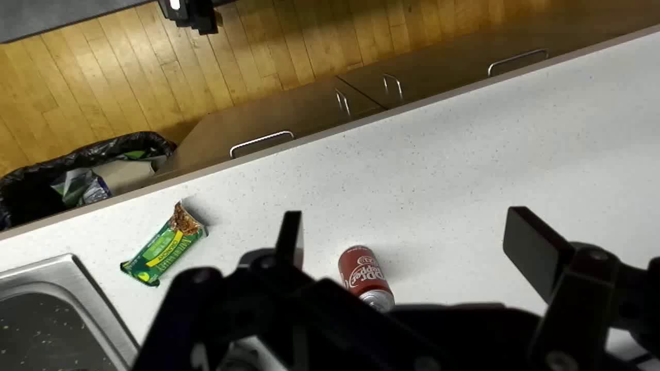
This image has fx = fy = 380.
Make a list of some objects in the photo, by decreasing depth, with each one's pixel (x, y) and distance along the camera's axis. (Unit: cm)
black trash bin: [27, 194], 84.5 cm
stainless steel sink: [54, 316], 65.4 cm
red soda can: [361, 273], 48.5 cm
green granola bar: [181, 231], 47.7 cm

